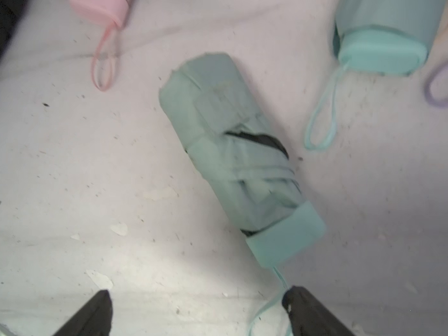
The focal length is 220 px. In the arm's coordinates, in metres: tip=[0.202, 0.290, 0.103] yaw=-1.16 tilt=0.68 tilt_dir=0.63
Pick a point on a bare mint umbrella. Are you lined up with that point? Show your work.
Bare mint umbrella: at (235, 148)
Going straight down, the gripper lands at: (218, 265)
Gap right in the image ≈ 0.017 m
Gap up in the image ≈ 0.083 m
Image right, in the arm's axes = (cos(yaw), sin(yaw)) = (cos(-1.16), sin(-1.16)) = (0.399, -0.917)
Image up, in the arm's axes = (-sin(yaw), cos(yaw)) = (0.917, 0.399)
Move = gap right × image right + gap up × image up = 0.017 × (0.399, -0.917) + 0.083 × (0.917, 0.399) = (0.083, 0.018) m
Target = tip + move = (0.202, 0.290) + (0.083, 0.018) = (0.285, 0.308) m
Length of the move = √(0.083² + 0.018²) = 0.085 m
Lined up (within 0.02 m)? 0.085 ≥ 0.02, so no
